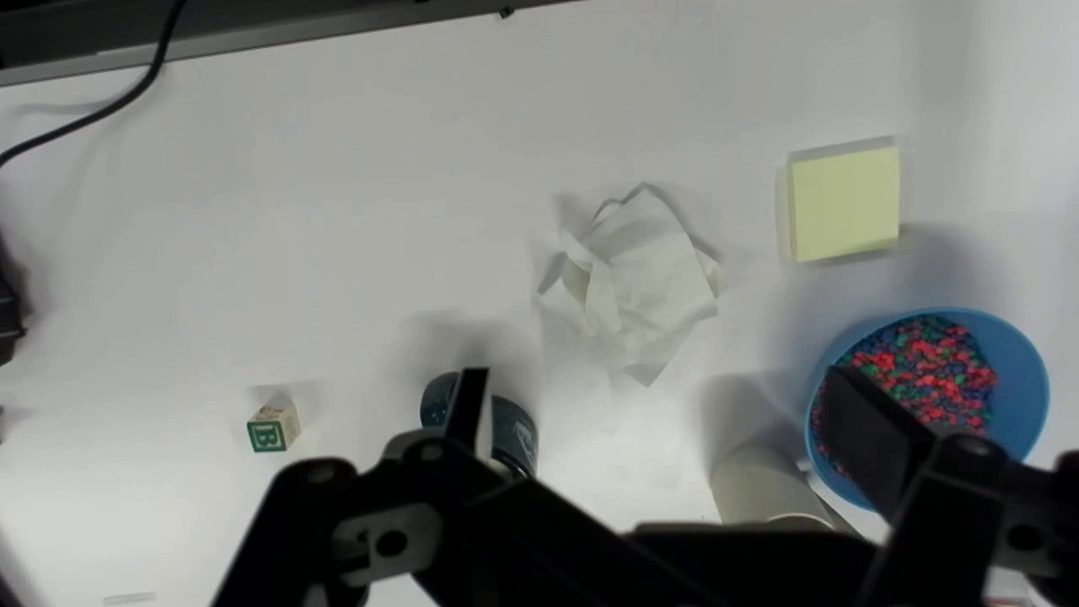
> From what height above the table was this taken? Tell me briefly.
It's 49.7cm up.
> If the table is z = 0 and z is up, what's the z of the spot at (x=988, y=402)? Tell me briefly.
Its height is 2.9cm.
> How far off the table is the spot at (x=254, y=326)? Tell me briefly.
It's 0.0cm up.
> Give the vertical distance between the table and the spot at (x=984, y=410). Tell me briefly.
Its height is 3.2cm.
